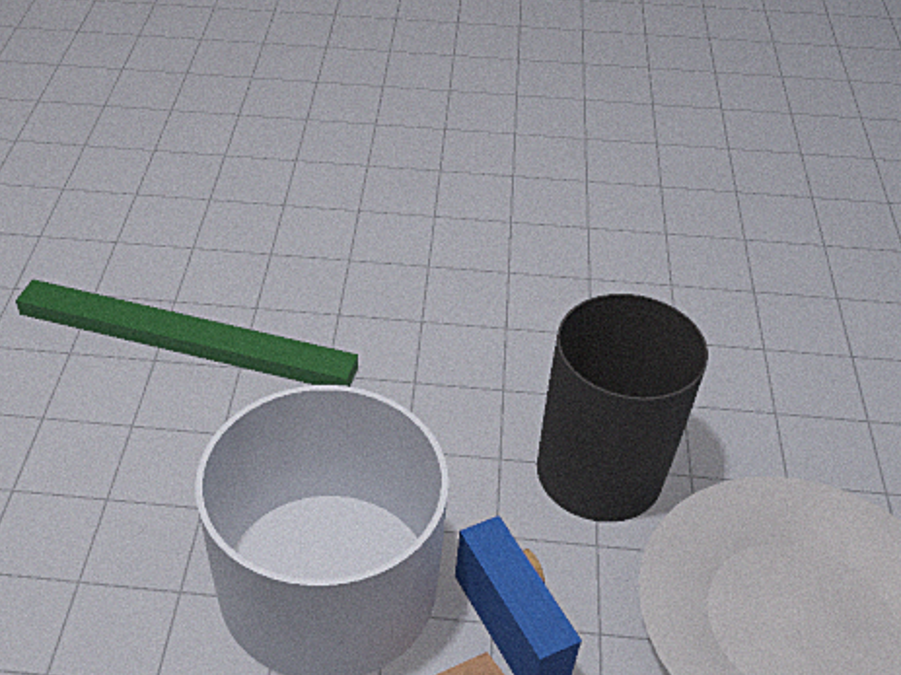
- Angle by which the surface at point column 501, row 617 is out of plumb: 1°
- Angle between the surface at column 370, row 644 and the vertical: 1°
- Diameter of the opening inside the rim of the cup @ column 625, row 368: 6.7 cm
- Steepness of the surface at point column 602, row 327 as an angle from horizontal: 90°
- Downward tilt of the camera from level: 45°
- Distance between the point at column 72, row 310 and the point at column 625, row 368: 32.0 cm
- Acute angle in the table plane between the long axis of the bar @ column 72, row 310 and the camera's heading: 78°
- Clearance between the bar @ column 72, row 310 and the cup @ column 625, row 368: 11.2 cm
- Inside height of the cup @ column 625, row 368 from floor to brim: 8.8 cm
